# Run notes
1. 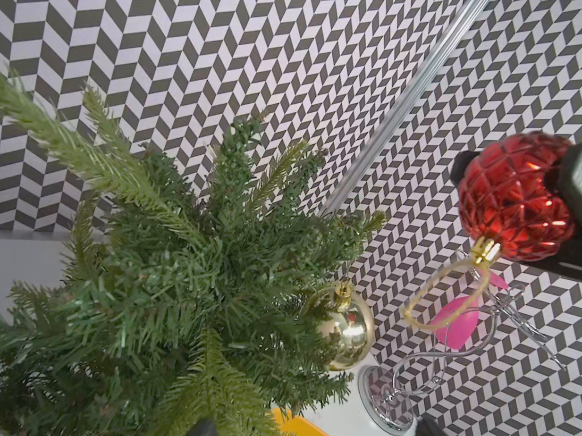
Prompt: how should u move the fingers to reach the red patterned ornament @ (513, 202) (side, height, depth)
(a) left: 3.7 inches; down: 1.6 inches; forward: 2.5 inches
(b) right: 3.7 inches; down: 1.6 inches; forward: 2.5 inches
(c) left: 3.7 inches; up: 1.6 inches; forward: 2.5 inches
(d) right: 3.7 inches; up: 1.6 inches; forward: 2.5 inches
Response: d

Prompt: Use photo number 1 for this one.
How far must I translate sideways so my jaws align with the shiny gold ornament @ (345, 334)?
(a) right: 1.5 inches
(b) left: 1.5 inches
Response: a

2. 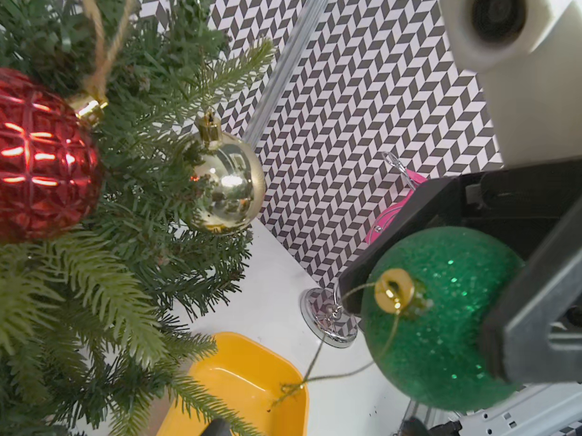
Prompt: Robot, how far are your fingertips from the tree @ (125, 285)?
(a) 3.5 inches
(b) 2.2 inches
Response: a

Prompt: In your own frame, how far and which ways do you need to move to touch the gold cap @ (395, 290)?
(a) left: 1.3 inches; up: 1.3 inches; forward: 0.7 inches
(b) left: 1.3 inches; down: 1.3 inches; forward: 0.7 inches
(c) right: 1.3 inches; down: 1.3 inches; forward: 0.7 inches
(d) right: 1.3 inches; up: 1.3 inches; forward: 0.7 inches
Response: d

